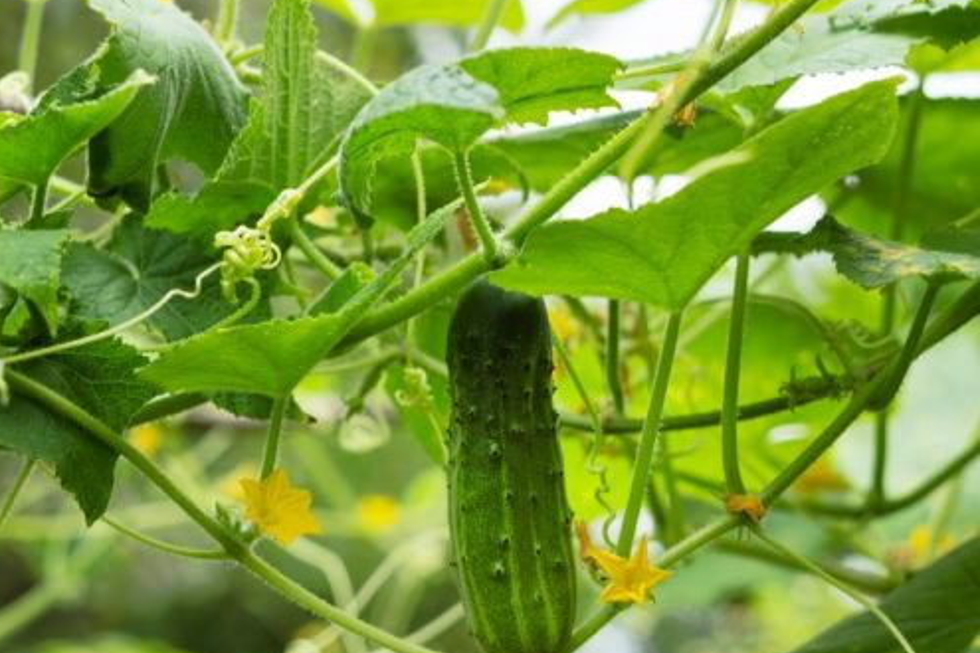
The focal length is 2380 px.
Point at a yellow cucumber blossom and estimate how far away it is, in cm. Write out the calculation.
Pixel: (626, 574)
Edge pixels: (585, 559), (668, 578)
Size in the image = √((668 − 585)² + (578 − 559)²) = 85 px
Physical size ≈ 2.4 cm
Depth = focal length × physical size / size in the image = 2380 × 2.4 / 85 = 67.2 cm
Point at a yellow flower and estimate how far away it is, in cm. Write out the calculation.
Pixel: (280, 507)
Edge pixels: (242, 479), (315, 533)
Size in the image = √((315 − 242)² + (533 − 479)²) = 91 px
Physical size ≈ 2.7 cm
Depth = focal length × physical size / size in the image = 2380 × 2.7 / 91 = 70.6 cm
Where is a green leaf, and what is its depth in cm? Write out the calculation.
Pixel: (709, 208)
Edge pixels: (507, 287), (895, 113)
Size in the image = √((895 − 507)² + (287 − 113)²) = 425 px
Physical size ≈ 11.5 cm
Depth = focal length × physical size / size in the image = 2380 × 11.5 / 425 = 64.4 cm
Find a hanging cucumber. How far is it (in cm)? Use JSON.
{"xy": [507, 483], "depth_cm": 69.4}
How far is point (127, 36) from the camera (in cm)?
65.9
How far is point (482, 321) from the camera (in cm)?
70.2
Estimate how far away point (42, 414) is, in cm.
66.3
